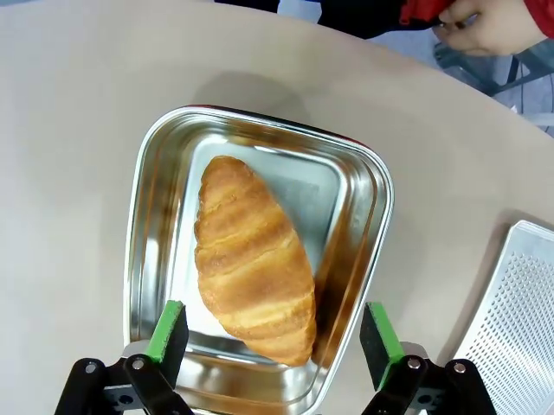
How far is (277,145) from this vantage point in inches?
7.39

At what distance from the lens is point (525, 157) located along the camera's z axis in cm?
20.1

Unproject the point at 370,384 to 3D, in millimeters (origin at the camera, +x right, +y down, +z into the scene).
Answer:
(83, 152, 244)

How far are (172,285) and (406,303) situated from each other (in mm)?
176

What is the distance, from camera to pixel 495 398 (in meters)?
0.266

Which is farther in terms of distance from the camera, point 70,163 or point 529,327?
point 529,327

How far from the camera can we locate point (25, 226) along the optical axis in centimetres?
19.9

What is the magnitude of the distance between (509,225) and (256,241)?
0.693ft

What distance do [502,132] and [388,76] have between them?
0.350 ft

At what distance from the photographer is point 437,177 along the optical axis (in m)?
0.202

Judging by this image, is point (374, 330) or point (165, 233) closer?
point (374, 330)

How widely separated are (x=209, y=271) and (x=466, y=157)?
0.631ft

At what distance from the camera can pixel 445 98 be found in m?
0.189

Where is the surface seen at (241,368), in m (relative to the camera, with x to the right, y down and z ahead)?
(-0.027, 0.117, 0.216)

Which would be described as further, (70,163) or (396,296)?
(396,296)

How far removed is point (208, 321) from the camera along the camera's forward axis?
0.717ft

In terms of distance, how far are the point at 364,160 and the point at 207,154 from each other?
0.096 metres

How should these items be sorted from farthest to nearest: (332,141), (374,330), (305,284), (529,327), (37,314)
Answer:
(529,327), (37,314), (305,284), (332,141), (374,330)

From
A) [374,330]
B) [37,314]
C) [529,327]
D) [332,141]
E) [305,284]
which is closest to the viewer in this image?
[374,330]

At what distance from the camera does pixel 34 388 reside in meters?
0.243

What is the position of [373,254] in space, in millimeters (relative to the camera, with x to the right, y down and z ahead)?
(49, 21, 155)

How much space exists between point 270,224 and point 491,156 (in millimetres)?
178

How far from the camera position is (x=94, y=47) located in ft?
0.563
